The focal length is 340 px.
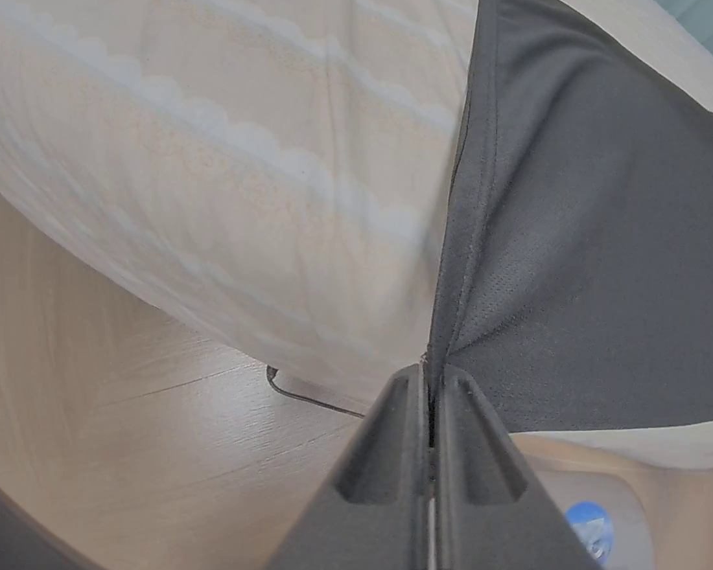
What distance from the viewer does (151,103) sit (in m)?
0.140

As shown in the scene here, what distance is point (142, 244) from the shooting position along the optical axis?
17.2 cm

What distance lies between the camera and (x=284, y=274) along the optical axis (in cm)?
15.5

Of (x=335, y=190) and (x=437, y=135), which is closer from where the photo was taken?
(x=335, y=190)

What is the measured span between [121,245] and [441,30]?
26.0 centimetres

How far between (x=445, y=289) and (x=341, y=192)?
0.064 metres

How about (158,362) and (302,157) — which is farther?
(158,362)

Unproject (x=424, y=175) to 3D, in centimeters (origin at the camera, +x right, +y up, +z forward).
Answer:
(3.4, 5.5, 16.3)

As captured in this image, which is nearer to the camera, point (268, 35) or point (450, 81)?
point (268, 35)

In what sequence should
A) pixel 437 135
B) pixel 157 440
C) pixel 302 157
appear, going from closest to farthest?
pixel 302 157, pixel 437 135, pixel 157 440

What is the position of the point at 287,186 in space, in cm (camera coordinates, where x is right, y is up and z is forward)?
(-3.2, 4.3, 14.8)

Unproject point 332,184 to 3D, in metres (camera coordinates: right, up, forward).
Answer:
(-0.012, 0.045, 0.151)

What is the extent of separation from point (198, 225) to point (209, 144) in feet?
0.123

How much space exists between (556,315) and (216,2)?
0.893 ft

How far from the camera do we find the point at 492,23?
204 millimetres

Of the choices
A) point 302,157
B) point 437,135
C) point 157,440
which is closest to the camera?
point 302,157

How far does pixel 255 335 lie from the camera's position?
8.24 inches

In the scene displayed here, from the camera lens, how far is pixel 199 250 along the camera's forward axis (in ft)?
0.524

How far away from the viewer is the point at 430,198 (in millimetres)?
160

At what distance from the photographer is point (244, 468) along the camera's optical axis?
0.481 metres

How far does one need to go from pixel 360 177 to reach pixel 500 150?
0.287ft

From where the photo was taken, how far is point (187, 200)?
0.484ft

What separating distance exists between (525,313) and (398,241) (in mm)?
75
